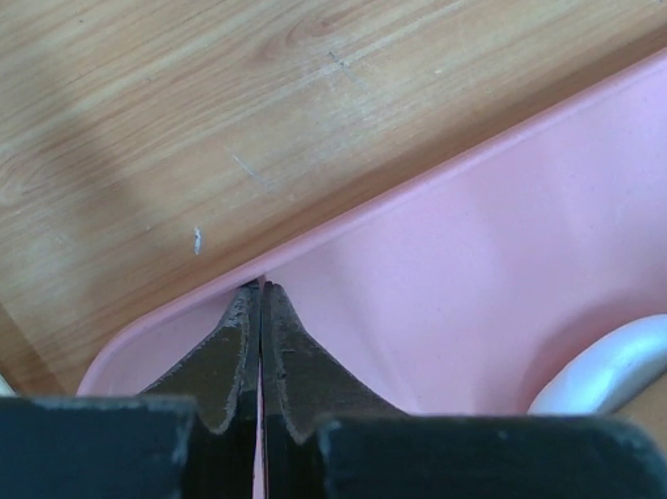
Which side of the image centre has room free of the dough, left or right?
Left.
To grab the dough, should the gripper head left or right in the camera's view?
Right.
